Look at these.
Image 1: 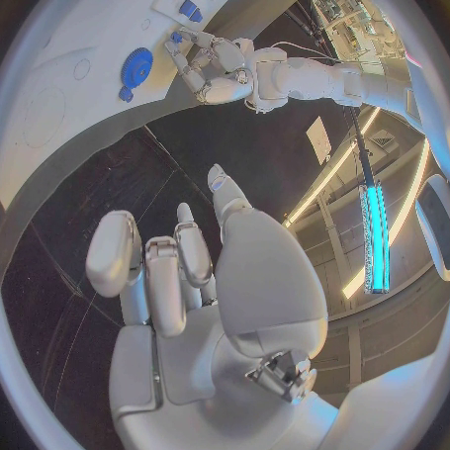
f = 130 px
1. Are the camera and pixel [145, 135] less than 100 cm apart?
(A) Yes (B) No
A
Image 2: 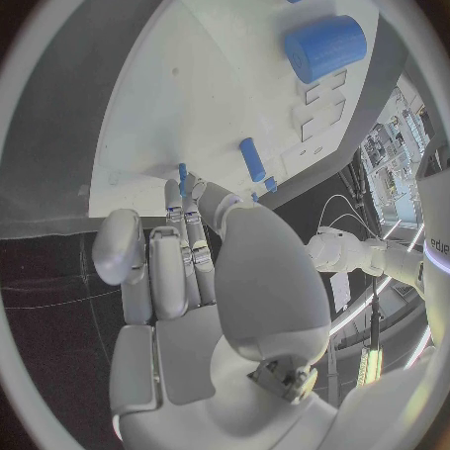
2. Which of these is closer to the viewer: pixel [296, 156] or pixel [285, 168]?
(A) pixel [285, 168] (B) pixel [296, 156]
B
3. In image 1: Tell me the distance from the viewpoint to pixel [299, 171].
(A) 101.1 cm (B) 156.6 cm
A
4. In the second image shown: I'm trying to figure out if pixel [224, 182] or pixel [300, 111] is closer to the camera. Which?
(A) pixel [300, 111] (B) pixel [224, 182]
A
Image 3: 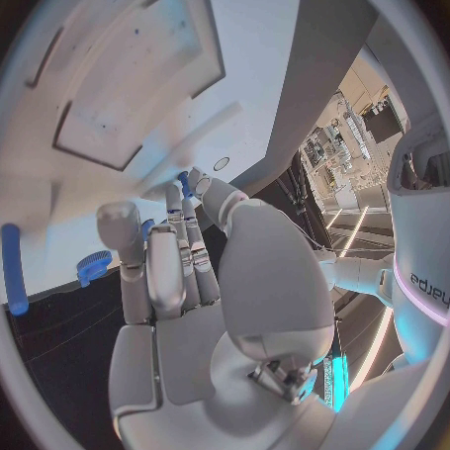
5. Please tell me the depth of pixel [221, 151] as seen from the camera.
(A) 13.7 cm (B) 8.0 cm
A
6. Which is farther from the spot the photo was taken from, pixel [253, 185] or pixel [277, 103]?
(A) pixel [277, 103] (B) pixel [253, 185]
B
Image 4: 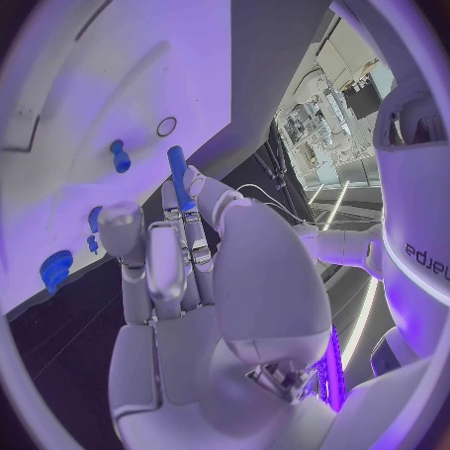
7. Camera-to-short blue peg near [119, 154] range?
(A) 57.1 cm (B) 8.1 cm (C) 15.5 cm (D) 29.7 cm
B
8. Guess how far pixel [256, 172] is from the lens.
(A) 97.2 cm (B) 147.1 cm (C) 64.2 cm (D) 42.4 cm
C
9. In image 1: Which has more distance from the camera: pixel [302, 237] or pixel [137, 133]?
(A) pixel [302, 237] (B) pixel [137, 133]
A
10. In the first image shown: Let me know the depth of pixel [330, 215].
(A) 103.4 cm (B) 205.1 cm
B
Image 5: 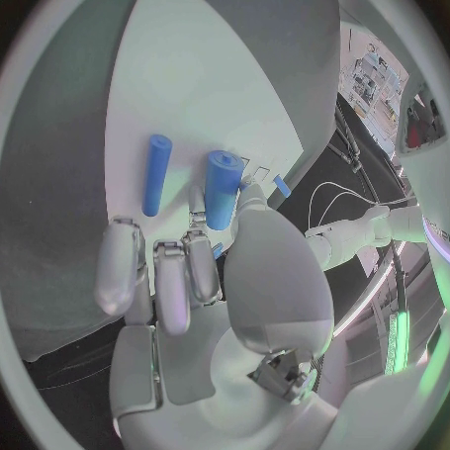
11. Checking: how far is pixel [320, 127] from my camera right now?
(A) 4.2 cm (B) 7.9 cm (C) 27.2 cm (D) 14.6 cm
C
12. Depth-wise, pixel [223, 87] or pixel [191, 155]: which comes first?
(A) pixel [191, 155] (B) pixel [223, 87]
B
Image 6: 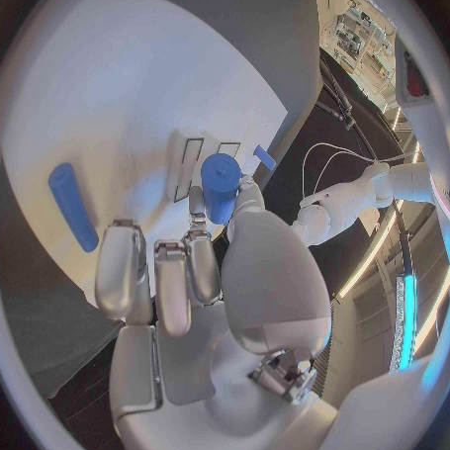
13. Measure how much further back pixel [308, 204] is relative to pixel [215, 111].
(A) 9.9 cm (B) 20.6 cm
B
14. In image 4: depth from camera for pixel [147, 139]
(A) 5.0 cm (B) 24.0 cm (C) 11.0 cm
C
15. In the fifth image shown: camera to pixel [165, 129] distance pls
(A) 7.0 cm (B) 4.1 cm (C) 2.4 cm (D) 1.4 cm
A
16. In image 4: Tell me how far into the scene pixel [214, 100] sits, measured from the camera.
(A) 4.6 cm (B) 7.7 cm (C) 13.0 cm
C
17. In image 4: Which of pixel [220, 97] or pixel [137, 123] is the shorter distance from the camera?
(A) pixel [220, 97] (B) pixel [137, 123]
B
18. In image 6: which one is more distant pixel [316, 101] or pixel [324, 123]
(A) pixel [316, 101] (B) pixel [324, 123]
B
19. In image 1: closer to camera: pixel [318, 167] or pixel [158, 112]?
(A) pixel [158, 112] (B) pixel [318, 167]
A
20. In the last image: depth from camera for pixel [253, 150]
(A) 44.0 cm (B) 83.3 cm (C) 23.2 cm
C
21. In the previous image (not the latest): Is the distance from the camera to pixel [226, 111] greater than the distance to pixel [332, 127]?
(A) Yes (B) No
B
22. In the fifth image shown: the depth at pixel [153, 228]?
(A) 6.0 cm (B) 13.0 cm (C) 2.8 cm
B
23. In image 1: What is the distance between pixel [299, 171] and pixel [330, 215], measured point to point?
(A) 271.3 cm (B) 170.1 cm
B
